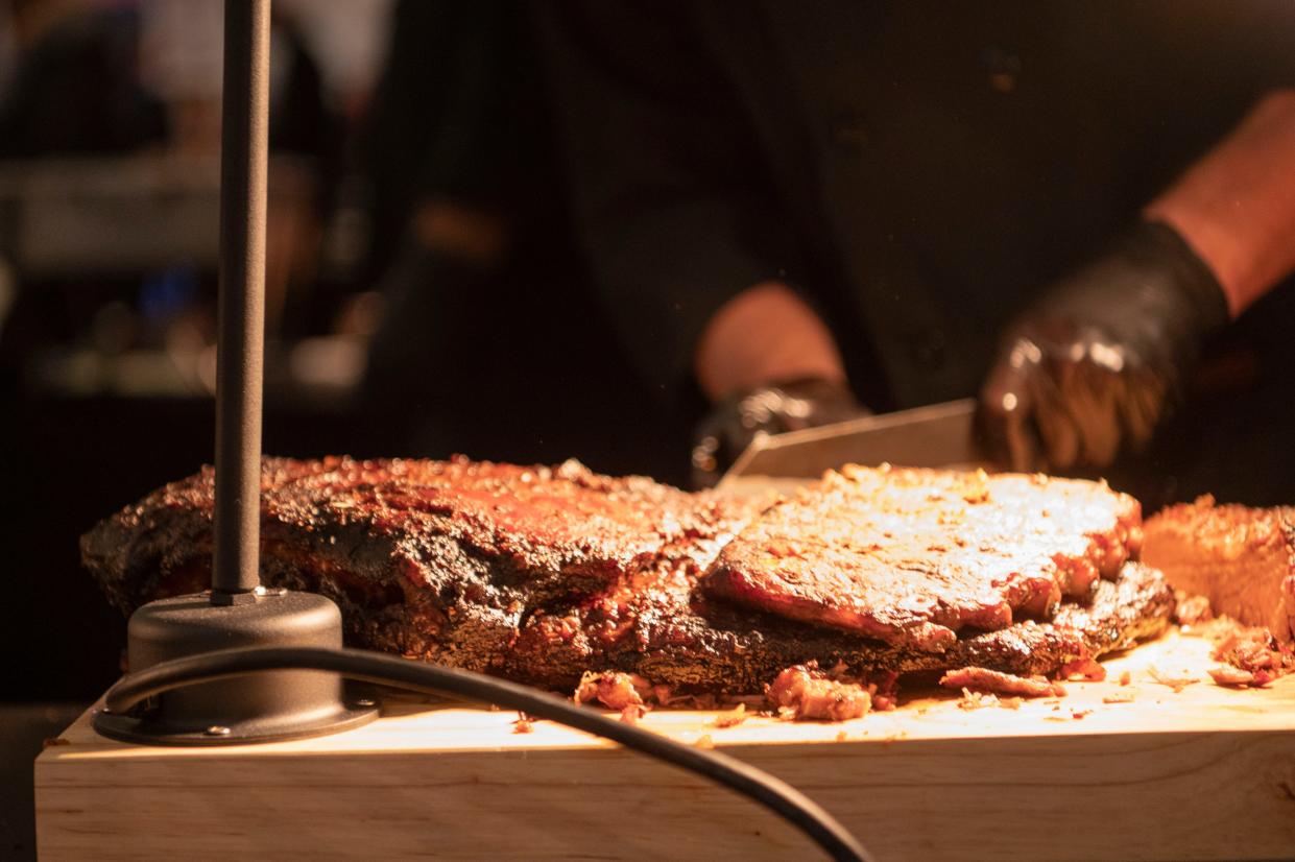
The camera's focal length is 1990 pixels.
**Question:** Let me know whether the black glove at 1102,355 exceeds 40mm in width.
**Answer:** yes

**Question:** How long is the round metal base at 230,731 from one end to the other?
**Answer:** 97mm

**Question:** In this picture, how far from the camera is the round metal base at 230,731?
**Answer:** 691mm

